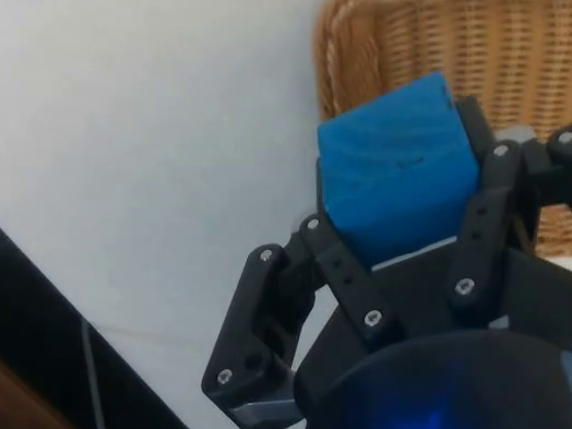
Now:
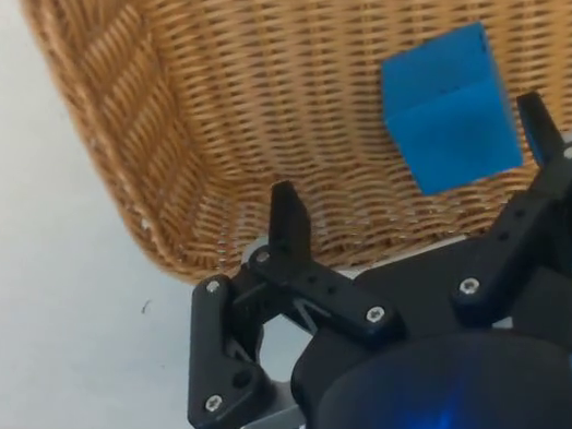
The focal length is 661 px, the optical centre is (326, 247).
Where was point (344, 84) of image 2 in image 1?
[525, 110]
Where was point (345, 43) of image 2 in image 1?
[535, 78]
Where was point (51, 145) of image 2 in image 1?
[267, 133]
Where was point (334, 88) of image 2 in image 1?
[516, 112]
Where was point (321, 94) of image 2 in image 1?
[504, 116]
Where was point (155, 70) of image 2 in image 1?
[376, 86]
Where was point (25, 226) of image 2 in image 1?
[225, 193]
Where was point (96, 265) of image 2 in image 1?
[272, 231]
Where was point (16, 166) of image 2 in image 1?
[234, 146]
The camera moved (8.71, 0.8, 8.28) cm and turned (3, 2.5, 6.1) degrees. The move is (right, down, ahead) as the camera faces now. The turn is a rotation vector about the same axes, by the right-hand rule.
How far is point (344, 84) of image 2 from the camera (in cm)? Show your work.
In image 1: (525, 110)
Lens distortion: small
With the camera's turn undone = (525, 110) rotated by (-3, -2.5, -6.1) degrees = (479, 129)
Shift in x = 479 - 344 = 135 px
Pixels from centre = 479 - 326 = 153 px
Depth = (focal length * move right - pixels from centre * move ahead) / shift = (661 * 8.71 - 153 * 8.28) / 135 = (5757.31 - 1266.84) / 135 = 4490.47 / 135 = 33.3 cm
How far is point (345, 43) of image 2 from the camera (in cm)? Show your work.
In image 1: (535, 78)
Lens distortion: small
With the camera's turn undone = (535, 78) rotated by (-3, -2.5, -6.1) degrees = (485, 97)
Shift in x = 485 - 345 = 140 px
Pixels from centre = 485 - 326 = 159 px
Depth = (focal length * move right - pixels from centre * move ahead) / shift = (661 * 8.71 - 159 * 8.28) / 140 = (5757.31 - 1316.52) / 140 = 4440.79 / 140 = 31.7 cm
